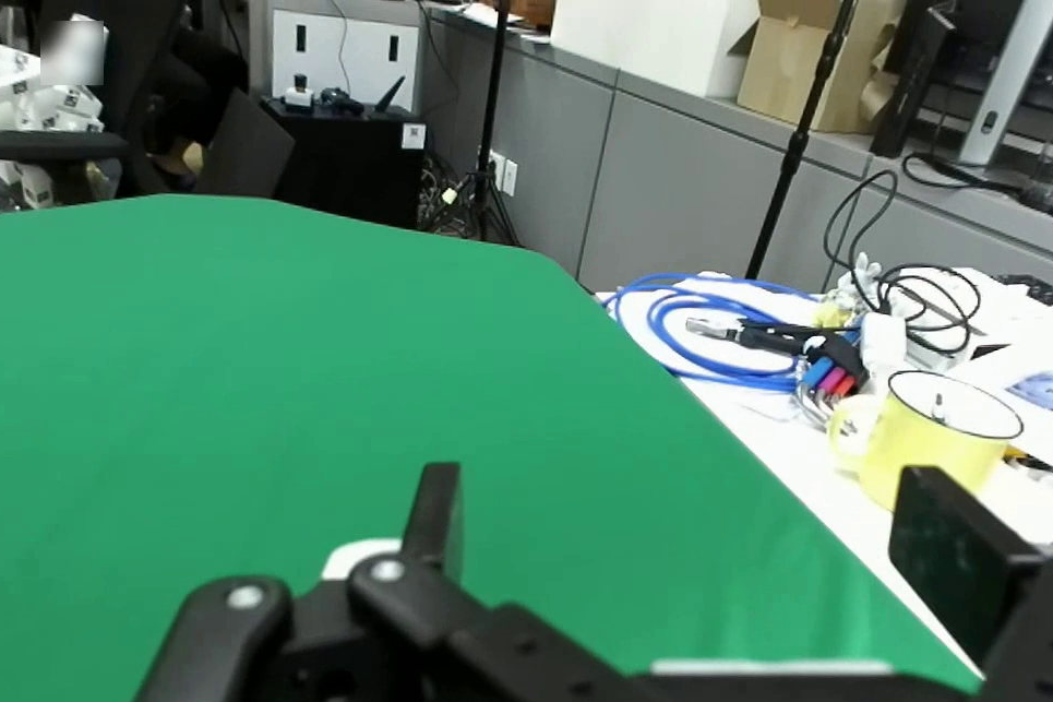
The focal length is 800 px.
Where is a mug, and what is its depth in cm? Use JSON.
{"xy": [943, 427], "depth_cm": 56.3}
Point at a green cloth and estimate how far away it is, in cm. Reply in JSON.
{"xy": [157, 385], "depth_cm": 54.3}
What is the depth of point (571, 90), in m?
2.567
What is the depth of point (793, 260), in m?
1.921
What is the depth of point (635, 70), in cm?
232.5
